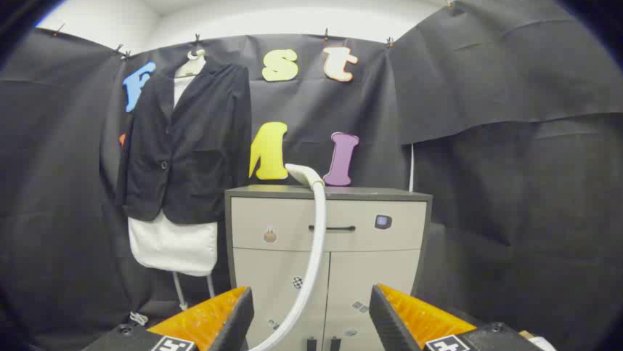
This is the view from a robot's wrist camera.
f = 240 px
(1) Check whether the point at <332, 28> lies at a greater depth than the point at <366, 232>.
[A] Yes
[B] No
Solution: A
(2) Depth-wise, the point at <164, 183> or the point at <381, 101>: which comes first?
[A] the point at <164, 183>
[B] the point at <381, 101>
Solution: A
(3) Find the depth of the point at <128, 290>.
[A] 488 mm
[B] 990 mm
Solution: B
